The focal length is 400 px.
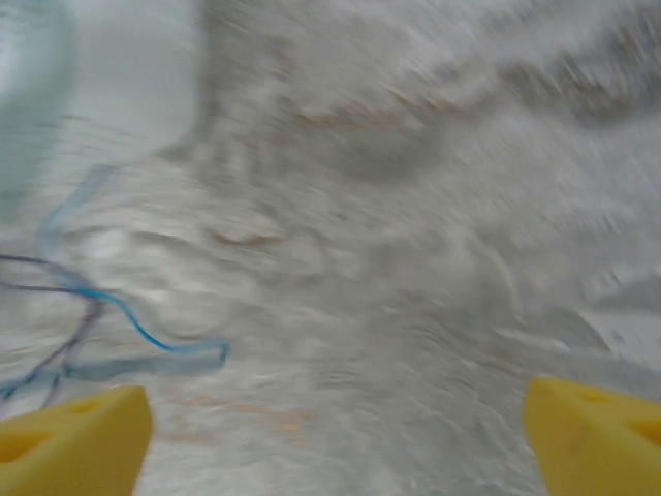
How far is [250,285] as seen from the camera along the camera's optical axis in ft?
0.594

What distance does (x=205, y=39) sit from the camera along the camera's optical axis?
0.215 meters

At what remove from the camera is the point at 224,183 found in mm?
195

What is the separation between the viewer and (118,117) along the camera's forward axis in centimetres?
18.0

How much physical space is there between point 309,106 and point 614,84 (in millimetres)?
128

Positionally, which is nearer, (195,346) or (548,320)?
(548,320)

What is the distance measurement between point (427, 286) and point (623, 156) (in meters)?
0.091

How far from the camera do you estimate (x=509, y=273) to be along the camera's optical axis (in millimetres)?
156

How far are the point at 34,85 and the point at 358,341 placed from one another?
23.5 cm

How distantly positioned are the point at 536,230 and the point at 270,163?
119 millimetres

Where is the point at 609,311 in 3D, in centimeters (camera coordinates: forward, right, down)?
(14.5, 10.1, 2.3)

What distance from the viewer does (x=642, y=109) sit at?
156 millimetres

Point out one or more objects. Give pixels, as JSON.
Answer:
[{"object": "blue cable", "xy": [145, 331]}]

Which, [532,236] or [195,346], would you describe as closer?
[532,236]

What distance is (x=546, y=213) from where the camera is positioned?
0.157m

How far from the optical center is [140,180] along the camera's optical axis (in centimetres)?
20.8

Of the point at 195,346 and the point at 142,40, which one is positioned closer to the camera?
the point at 142,40

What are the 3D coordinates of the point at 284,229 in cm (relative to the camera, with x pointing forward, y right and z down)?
(18.3, -2.1, -0.8)
